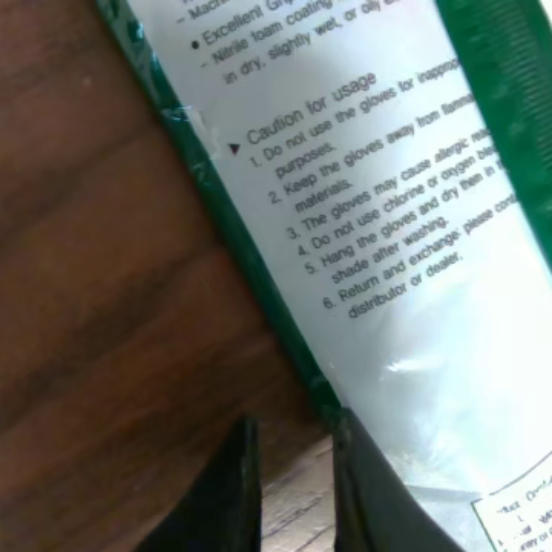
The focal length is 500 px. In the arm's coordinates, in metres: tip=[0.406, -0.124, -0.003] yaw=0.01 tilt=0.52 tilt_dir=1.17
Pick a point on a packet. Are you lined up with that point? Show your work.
Packet: pixel (511, 293)
Spot straight below the gripper: (278, 446)
Offset right in the image: about 0.046 m
Offset up in the image: about 0.032 m
Image right, in the arm's axes = (cos(yaw), sin(yaw)) = (cos(0.01), sin(0.01)) = (1.000, 0.010)
Image up, in the arm's axes = (-sin(yaw), cos(yaw)) = (-0.010, 1.000)
Move = offset right * image right + offset up * image up = 0.046 * (1.000, 0.010) + 0.032 * (-0.010, 1.000) = (0.046, 0.032) m
New position = tip + move = (0.406, -0.124) + (0.046, 0.032) = (0.452, -0.092) m
Length of the move = sqrt(0.046^2 + 0.032^2) = 0.056 m
Lined up (within 0.02 m)? 0.056 >= 0.02, so no
